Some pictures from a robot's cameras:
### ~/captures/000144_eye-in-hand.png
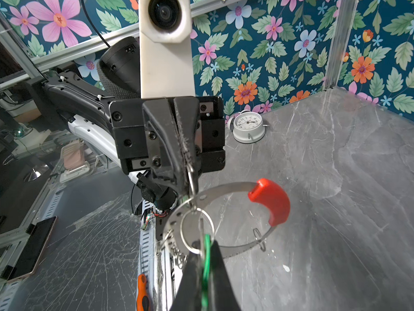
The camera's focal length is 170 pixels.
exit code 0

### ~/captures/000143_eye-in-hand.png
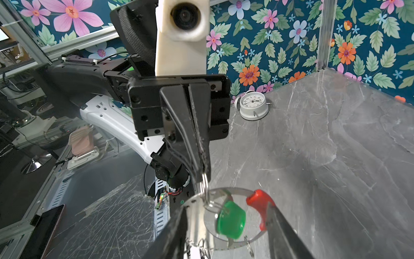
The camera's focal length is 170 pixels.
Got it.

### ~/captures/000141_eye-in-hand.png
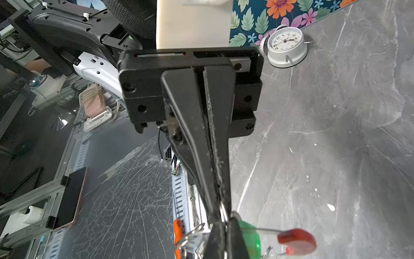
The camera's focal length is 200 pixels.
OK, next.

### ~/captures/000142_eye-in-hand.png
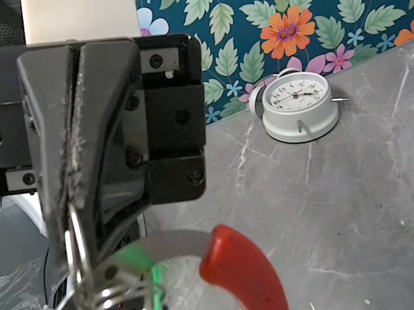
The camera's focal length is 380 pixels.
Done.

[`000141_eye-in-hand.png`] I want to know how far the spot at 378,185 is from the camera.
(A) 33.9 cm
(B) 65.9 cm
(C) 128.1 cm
A
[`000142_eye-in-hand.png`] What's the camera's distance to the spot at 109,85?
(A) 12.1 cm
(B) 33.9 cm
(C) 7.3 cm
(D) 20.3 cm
A
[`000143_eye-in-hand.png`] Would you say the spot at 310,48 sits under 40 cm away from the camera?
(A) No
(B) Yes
A
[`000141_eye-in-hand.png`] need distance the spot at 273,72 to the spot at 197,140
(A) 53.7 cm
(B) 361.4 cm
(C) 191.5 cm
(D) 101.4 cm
A
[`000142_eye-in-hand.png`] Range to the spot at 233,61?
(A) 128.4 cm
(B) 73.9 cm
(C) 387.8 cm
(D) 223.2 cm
B
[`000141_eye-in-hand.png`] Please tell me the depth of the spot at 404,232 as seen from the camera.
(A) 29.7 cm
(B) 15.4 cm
A
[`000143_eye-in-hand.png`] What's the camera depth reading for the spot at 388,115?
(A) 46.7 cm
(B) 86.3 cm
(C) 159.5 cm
A
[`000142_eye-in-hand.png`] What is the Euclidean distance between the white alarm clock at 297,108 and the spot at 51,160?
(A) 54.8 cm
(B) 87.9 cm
A
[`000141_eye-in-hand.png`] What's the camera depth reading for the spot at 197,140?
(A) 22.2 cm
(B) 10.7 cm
B
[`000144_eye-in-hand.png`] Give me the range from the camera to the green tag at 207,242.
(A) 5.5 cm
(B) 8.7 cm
B
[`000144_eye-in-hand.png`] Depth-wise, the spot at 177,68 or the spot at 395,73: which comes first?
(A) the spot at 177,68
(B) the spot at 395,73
A
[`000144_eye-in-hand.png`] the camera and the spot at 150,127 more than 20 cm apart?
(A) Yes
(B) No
B
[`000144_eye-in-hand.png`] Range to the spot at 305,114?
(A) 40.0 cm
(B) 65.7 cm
B
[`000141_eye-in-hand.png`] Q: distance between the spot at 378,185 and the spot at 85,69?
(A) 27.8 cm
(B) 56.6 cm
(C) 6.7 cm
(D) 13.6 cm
B
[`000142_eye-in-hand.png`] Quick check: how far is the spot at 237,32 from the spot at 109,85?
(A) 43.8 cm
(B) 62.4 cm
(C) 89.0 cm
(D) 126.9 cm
B
